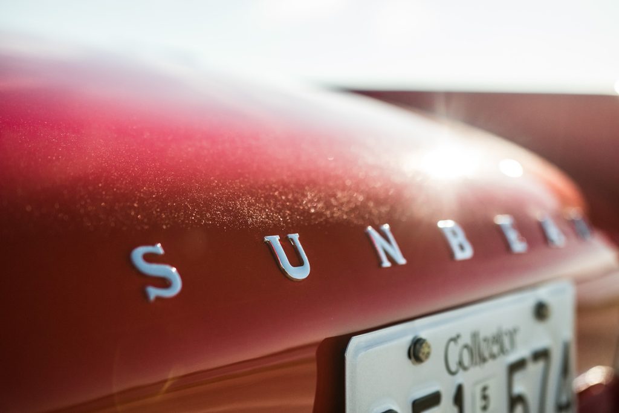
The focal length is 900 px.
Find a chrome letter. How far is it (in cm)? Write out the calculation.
Location: (156, 272)
Endpoints: (138, 247), (174, 295)
Size in the image = sqrt((174 - 138)^2 + (295 - 247)^2) = 60 px
True size: about 2.9 cm
Depth = focal length * true size / size in the image = 900 * 2.9 / 60 = 43.5 cm
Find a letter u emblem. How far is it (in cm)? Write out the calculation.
Location: (283, 258)
Endpoints: (273, 235), (305, 278)
Size in the image = sqrt((305 - 273)^2 + (278 - 235)^2) = 54 px
True size: about 2.9 cm
Depth = focal length * true size / size in the image = 900 * 2.9 / 54 = 48.3 cm
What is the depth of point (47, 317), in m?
0.402
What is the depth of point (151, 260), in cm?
43.7
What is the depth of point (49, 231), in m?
0.418
